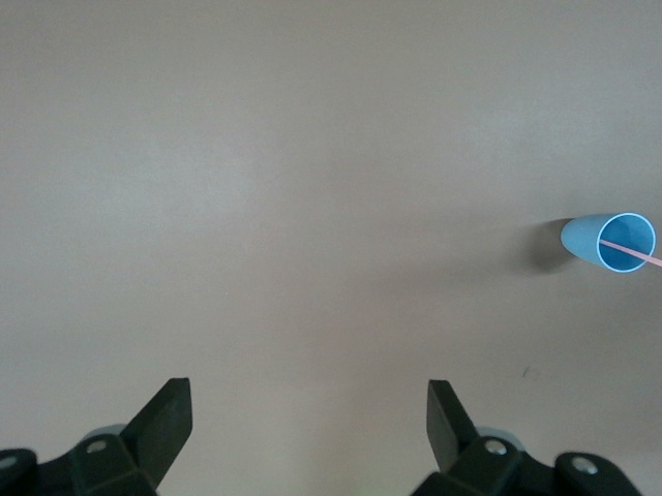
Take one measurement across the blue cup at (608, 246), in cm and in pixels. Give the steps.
Physical size ≈ 7.4 cm
Edge pixels: (608, 214), (608, 268)
Size in pixels = 268 - 214 = 54 px
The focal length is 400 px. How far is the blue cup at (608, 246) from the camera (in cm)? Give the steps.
Distance from the camera = focal length * physical size / size in pixels = 400 * 7.4 / 54 = 54.8 cm
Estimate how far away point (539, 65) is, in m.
0.585
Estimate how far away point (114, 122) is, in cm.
58.4
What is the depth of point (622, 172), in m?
0.609
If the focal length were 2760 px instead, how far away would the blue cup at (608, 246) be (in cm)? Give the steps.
Distance from the camera = focal length * physical size / size in pixels = 2760 * 7.4 / 54 = 378.2 cm
